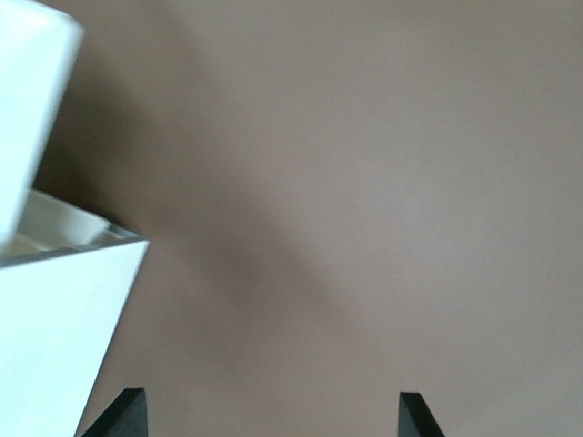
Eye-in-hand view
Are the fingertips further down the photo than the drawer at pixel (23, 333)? Yes.
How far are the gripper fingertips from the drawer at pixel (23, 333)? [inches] 10.8 inches.
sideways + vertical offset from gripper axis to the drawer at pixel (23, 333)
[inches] Left: 8.3 inches, down: 1.2 inches.
